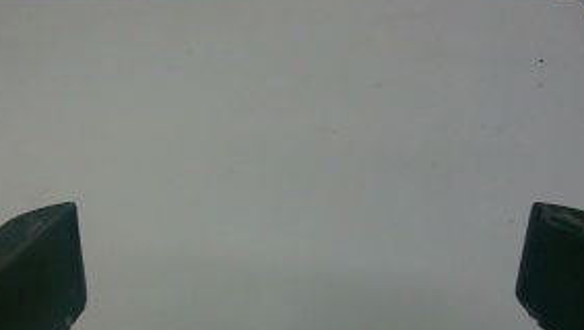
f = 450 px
What distance separates point (407,203) from the camera?
A: 22.5cm B: 10.5cm
Answer:
A
What distance is point (531,201) from the camera at?
A: 101.8cm B: 10.4cm C: 22.3cm D: 47.7cm
Answer:
C
what is the distance from camera to point (298,81) minus the distance to point (393,217)
A: 13.7cm B: 7.6cm C: 24.5cm
Answer:
B
How far does the camera sit from point (190,254)?
A: 41.4cm B: 21.1cm
Answer:
B
Compute the depth of point (250,151) in camera coordinates.
A: 12.9cm B: 25.6cm C: 18.2cm
Answer:
B
In the actual world, point (531,201) is how far from point (298,81)?
A: 15.1cm B: 7.1cm
Answer:
A
